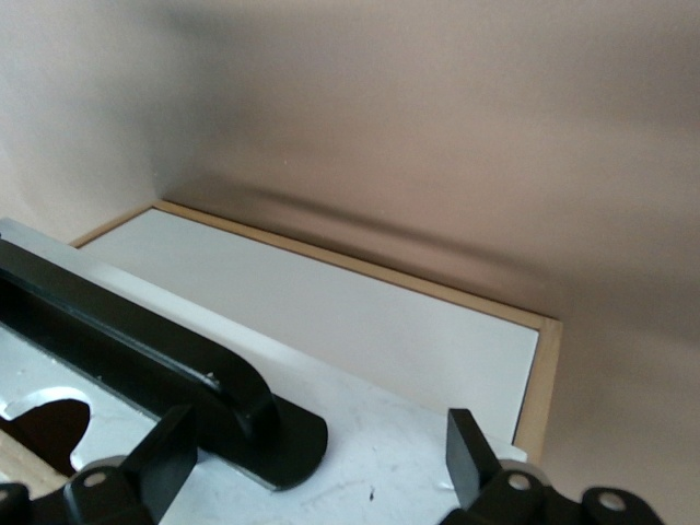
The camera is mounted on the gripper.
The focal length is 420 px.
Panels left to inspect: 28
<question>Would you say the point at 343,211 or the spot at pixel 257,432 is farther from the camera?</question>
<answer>the point at 343,211</answer>
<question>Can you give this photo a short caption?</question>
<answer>A black handle on a pale panel sits near a white board with a wood-coloured edge, with dark gripper fingers below.</answer>
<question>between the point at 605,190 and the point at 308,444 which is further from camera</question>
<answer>the point at 605,190</answer>
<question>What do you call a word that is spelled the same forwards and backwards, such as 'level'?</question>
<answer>It's called a palindrome.</answer>
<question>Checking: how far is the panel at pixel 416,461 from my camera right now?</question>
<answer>14.9 centimeters</answer>
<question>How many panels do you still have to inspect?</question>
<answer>I still have 28 panels to inspect.</answer>
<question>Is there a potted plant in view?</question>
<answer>No, I don't see a potted plant.</answer>
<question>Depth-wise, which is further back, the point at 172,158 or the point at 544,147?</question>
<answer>the point at 172,158</answer>
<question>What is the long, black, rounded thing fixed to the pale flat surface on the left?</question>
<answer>A black handle.</answer>
